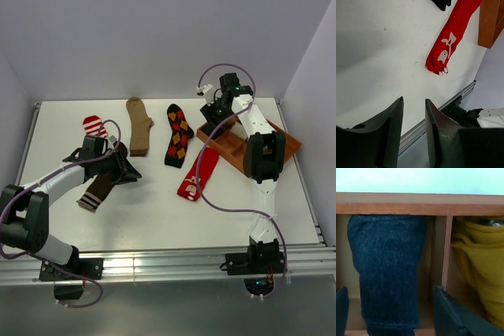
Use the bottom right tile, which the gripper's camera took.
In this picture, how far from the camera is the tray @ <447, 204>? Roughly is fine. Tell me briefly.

16 cm from the camera.

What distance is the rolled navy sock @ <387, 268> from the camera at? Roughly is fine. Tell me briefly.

It's about 16 cm away.

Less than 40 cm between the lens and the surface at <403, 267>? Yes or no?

yes

